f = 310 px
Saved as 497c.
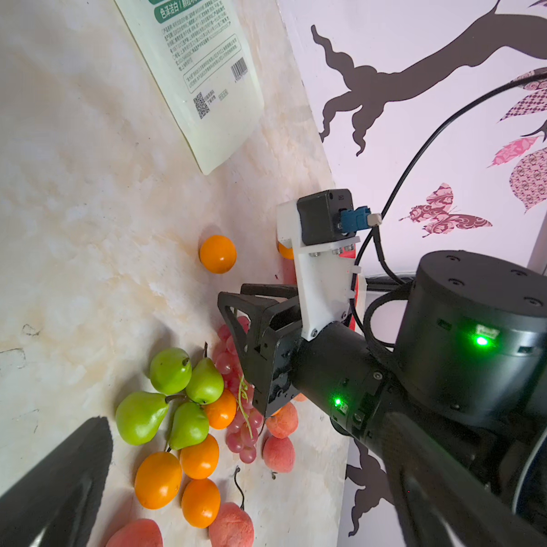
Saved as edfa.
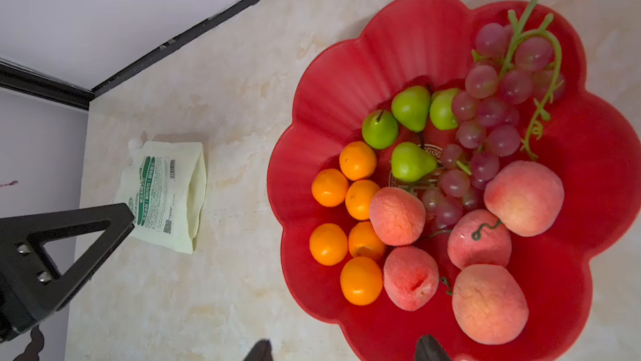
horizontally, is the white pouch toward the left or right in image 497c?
left
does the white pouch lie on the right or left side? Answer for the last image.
left
